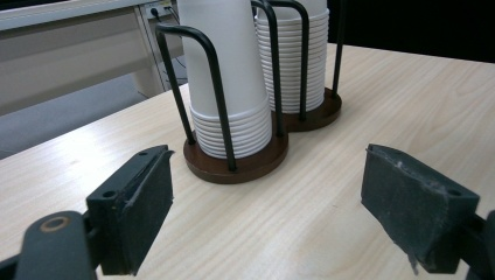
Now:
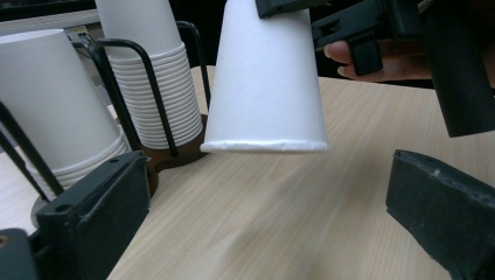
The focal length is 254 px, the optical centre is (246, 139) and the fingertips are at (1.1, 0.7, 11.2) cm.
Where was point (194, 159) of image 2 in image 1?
[320, 126]
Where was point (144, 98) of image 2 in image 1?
[293, 60]
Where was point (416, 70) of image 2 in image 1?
out of view
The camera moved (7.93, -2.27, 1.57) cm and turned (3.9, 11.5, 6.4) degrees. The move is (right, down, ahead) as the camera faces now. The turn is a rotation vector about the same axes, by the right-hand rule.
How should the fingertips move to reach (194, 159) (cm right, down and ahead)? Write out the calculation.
In image 1: (320, 126)
Lens distortion: small
Without the rotation = (320, 126) rotated by (-3.9, -11.5, -6.4) degrees = (266, 138)
Shift in x = 266 - 194 = 72 px
Pixels from centre = 266 - 246 = 20 px
Depth = (focal length * move right - pixels from centre * move ahead) / shift = (254 * 7.93 - 20 * 1.57) / 72 = (2014.22 - 31.4) / 72 = 1982.82 / 72 = 27.5 cm
Right of the camera = (x - centre x) * depth / focal length = (194 - 246) * 27.5 / 254 = -5.6 cm
Down from the camera = (y - centre y) * depth / focal length = (159 - 139) * 27.5 / 254 = 2.2 cm
From the fingertips = (right, down, depth) - fingertips = (-5.6, 2.2, 27.5) - (1.1, 0.7, 11.2) = (-6.7, 1.5, 16.3) cm
Between the fingers? no
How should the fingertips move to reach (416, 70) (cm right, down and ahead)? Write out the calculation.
In image 1: out of view, so can't triangulate
Estimated depth: about 17.8 cm
Right of the camera: about 12.1 cm
Down from the camera: about -4.9 cm
From the fingertips = (right, down, depth) - fingertips = (12.1, -4.9, 17.8) - (1.1, 0.7, 11.2) = (11.0, -5.6, 6.6) cm
Between the fingers? no
